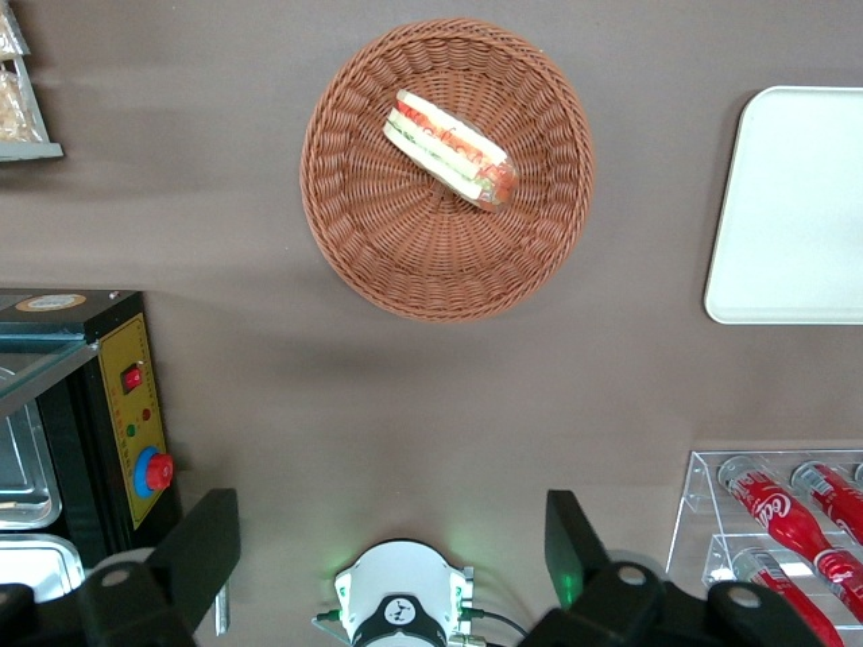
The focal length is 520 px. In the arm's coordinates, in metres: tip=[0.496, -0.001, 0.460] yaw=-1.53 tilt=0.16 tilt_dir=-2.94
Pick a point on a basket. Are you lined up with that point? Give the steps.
Basket: pixel (405, 270)
Where the gripper would land: (411, 252)
Error right in the image ≈ -0.008 m
Error up in the image ≈ -0.021 m
Image right, in the arm's axes = (cos(yaw), sin(yaw)) = (cos(-1.53), sin(-1.53)) = (0.041, -0.999)
Image up, in the arm's axes = (-sin(yaw), cos(yaw)) = (0.999, 0.041)
Move = error right × image right + error up × image up = -0.008 × (0.041, -0.999) + (-0.021) × (0.999, 0.041) = (-0.021, 0.007) m
New position = tip + move = (0.496, -0.001) + (-0.021, 0.007) = (0.475, 0.006) m
Distance to move = √((-0.021)² + 0.007²) = 0.022 m
Lined up (within 0.02 m)? 0.022 ≥ 0.02, so no
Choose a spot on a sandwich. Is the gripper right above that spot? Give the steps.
Sandwich: pixel (449, 148)
Where the gripper would land: (411, 252)
Error right in the image ≈ 0.038 m
Error up in the image ≈ 0.109 m
Image right, in the arm's axes = (cos(yaw), sin(yaw)) = (cos(-1.53), sin(-1.53)) = (0.041, -0.999)
Image up, in the arm's axes = (-sin(yaw), cos(yaw)) = (0.999, 0.041)
Move = error right × image right + error up × image up = 0.038 × (0.041, -0.999) + 0.109 × (0.999, 0.041) = (0.110, -0.033) m
New position = tip + move = (0.496, -0.001) + (0.110, -0.033) = (0.606, -0.034) m
Distance to move = √(0.110² + (-0.033)²) = 0.115 m
Lined up (within 0.02 m)? 0.115 ≥ 0.02, so no
